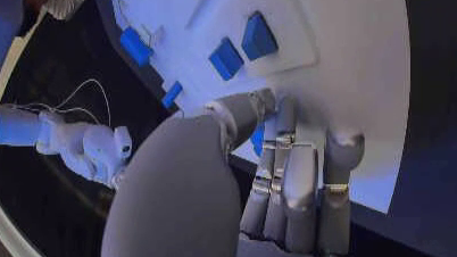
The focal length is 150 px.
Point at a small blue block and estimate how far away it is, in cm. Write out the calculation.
Position in the image: (258, 41)
Opposite edges: (247, 21), (264, 55)
Span in the image = √((264 − 247)² + (55 − 21)²) = 38 px
Actual span ≈ 2.0 cm
Distance from the camera = focal length × actual span / span in the image = 150 × 2.0 / 38 = 7.9 cm
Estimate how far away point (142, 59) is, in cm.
22.9
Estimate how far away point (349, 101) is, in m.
0.08
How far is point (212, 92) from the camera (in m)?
0.20
